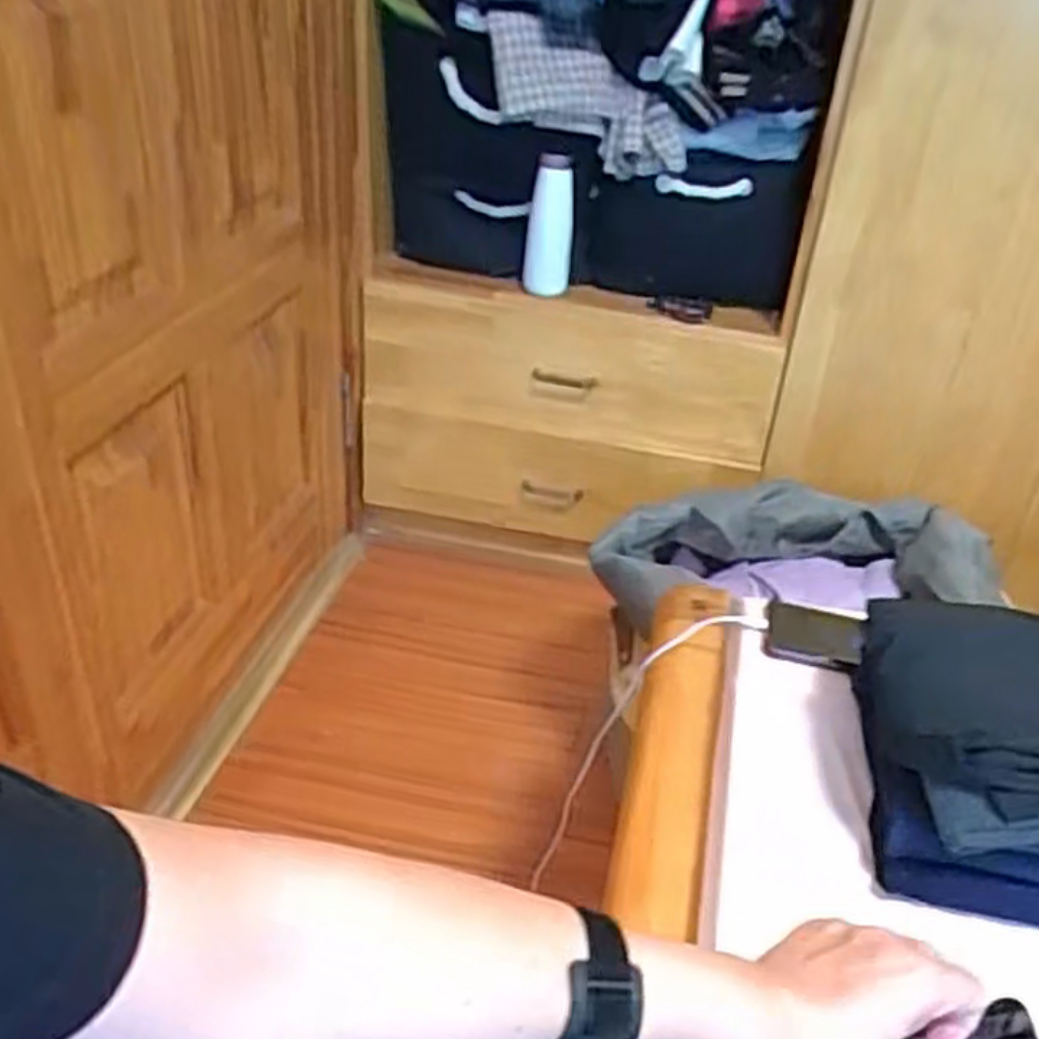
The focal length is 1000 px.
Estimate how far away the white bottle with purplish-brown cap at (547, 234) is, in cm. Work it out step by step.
Endpoints: (559, 154), (543, 297)
Physical size ≈ 21.3 cm
Size in the image = √((559 - 543)² + (297 - 154)²) = 144 px
Distance from the camera = focal length · physical size / size in the image = 1000 · 21.3 / 144 = 147.9 cm
